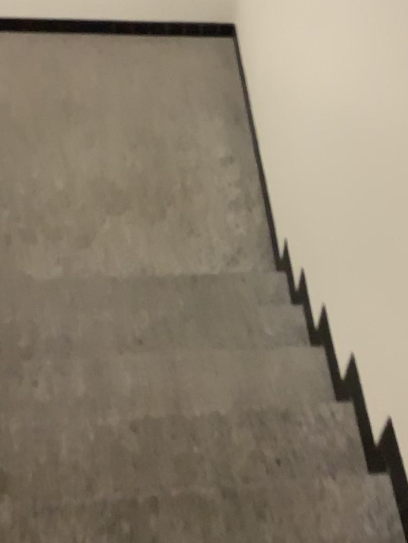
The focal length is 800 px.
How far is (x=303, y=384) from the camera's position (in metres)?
2.50

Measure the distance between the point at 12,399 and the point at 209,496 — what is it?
2.44 feet

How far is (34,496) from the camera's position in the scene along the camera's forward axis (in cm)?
199

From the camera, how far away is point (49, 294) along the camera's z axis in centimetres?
303

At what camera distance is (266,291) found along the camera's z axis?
10.2 ft

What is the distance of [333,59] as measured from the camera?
2.41 metres

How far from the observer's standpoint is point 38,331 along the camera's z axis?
9.19 ft

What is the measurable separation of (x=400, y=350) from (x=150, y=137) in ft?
7.66

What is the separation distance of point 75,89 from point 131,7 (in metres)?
0.62

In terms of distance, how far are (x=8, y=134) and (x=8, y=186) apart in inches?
14.7

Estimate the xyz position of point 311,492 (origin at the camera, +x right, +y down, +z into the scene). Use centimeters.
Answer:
(26, 54, 200)

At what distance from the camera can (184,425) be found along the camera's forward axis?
2.28 m

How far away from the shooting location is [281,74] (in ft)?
10.7

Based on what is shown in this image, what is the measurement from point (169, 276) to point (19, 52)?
1875 millimetres

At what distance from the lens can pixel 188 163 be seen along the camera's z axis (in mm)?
3845

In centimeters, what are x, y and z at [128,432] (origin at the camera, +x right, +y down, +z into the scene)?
(-20, 43, 224)

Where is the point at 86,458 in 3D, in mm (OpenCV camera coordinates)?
(-297, 476, 2130)
